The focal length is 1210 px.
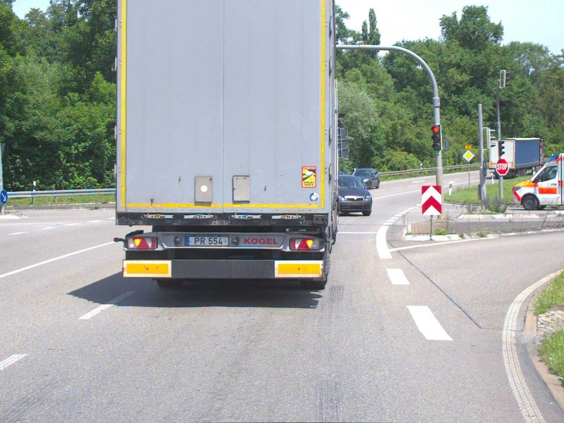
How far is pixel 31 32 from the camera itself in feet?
225

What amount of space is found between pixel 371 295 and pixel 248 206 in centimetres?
292

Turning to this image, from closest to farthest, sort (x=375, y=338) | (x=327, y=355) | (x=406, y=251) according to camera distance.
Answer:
(x=327, y=355) → (x=375, y=338) → (x=406, y=251)

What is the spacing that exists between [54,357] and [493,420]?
169 inches

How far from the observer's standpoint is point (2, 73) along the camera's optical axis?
6486 centimetres

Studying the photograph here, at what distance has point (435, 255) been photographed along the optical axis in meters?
24.9

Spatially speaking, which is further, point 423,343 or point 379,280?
point 379,280

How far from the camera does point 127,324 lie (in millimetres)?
12877

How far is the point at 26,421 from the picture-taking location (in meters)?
7.79

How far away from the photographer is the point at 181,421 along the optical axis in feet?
25.6

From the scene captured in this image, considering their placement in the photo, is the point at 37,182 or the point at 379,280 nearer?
the point at 379,280

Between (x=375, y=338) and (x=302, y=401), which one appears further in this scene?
(x=375, y=338)

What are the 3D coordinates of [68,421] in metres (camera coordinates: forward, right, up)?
(7.75, -1.37, -1.33)

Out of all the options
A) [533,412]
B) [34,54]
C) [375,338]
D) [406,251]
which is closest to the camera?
[533,412]

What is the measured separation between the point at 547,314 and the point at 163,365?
16.8ft

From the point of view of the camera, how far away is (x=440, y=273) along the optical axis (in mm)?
20064

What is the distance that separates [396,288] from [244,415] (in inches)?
375

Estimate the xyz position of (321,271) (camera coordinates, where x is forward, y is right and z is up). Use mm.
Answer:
(14113, 459, -693)

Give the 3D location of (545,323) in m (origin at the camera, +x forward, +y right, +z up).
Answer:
(12.97, 2.83, -1.19)

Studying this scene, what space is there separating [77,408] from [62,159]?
207 ft

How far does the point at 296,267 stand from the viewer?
1412cm

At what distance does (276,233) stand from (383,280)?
2103 millimetres

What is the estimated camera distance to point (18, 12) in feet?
218
